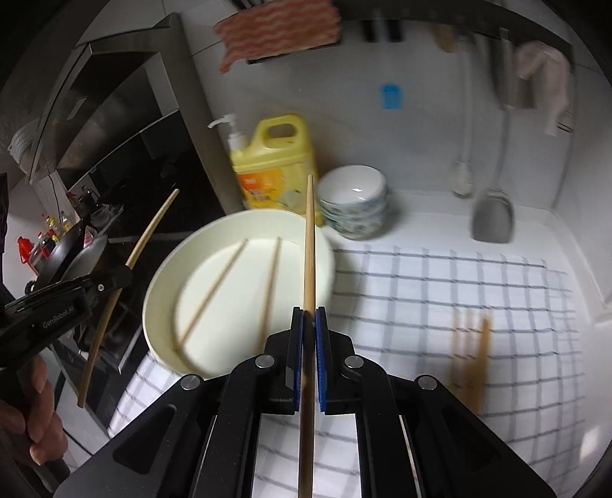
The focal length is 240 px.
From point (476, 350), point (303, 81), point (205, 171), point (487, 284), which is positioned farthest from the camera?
point (205, 171)

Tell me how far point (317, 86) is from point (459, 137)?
10.32 inches

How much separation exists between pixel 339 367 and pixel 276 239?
0.350m

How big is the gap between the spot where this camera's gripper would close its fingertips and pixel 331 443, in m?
0.181

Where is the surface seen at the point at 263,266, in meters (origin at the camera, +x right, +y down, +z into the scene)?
(-0.072, 0.008, 0.381)

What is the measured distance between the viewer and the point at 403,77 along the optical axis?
0.874 feet

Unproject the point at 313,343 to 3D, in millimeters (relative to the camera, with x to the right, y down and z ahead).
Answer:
(3, 40, 111)

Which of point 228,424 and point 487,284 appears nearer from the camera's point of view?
point 228,424

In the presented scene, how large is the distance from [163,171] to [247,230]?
0.809 feet

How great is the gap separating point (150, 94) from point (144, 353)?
48.7cm

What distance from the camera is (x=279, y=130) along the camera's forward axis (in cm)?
35.8

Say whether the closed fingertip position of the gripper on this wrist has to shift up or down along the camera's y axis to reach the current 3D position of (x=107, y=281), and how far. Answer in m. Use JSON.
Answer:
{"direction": "up", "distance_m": 0.021}

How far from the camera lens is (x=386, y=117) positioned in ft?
1.078

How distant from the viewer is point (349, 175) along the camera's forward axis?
15.31 inches

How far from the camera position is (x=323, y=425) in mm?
219

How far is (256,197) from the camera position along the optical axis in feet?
1.347

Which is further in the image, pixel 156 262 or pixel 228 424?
pixel 156 262

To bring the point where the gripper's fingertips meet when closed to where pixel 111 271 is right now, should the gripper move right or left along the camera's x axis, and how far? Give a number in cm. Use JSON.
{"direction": "left", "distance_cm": 16.0}

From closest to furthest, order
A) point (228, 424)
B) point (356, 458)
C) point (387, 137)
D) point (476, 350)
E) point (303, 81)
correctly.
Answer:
point (228, 424) → point (356, 458) → point (476, 350) → point (303, 81) → point (387, 137)

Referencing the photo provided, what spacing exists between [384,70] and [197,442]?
44.4 cm

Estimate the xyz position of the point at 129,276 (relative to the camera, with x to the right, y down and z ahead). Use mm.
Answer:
(-154, 13, 162)

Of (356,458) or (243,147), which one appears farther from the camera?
(243,147)

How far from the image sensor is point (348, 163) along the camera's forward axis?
16.38 inches

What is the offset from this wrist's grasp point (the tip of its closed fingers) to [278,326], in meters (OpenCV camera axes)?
(-0.039, 0.049, 0.171)

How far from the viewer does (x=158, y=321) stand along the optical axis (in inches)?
11.99

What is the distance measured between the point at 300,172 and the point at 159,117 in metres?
0.304

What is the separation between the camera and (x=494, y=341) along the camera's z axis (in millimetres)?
228
